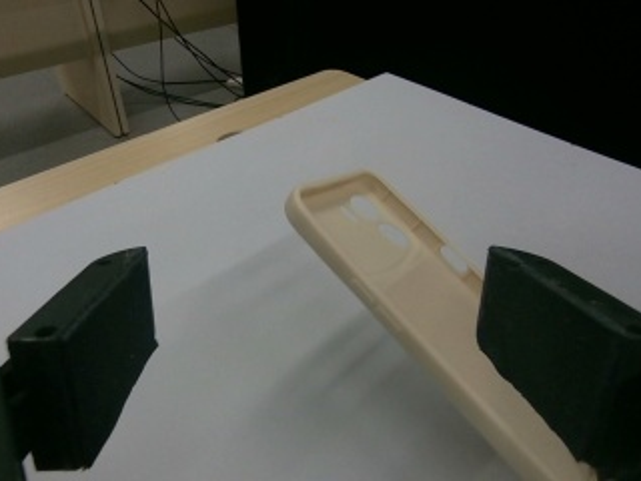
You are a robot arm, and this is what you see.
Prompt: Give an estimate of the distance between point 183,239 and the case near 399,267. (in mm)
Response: Roughly 189 mm

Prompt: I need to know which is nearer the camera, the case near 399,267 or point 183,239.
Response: The case near 399,267

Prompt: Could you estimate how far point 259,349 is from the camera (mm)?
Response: Roughly 271 mm

